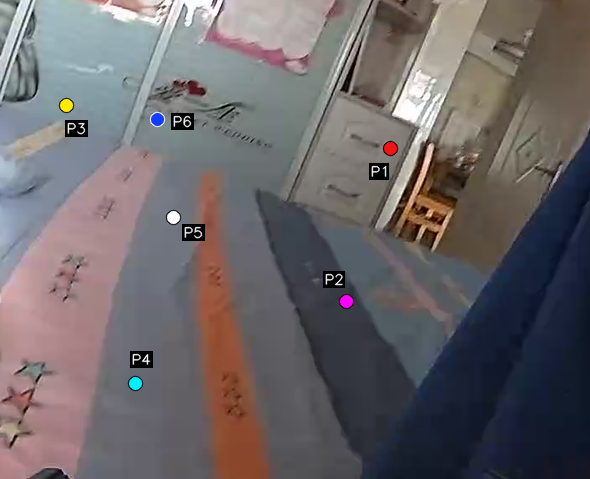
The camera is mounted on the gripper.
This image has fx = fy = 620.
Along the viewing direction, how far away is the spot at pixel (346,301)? Looks like 104 cm.
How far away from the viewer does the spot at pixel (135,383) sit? 54 cm.
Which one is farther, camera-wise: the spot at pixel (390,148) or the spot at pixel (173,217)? I'd go with the spot at pixel (390,148).
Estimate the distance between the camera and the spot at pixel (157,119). Looks like 242 cm.
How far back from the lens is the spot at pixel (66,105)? 234 cm.
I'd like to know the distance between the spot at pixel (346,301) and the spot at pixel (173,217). Just about 34 cm.
